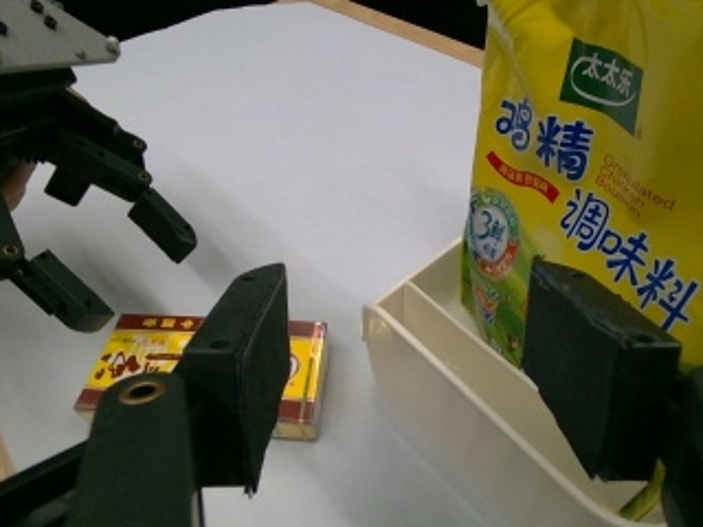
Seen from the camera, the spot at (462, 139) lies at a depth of 0.422 m.
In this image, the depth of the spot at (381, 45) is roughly 0.561 m.
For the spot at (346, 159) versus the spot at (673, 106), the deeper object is the spot at (346, 159).
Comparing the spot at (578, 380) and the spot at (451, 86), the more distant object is the spot at (451, 86).
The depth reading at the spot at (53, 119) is 0.242 m.
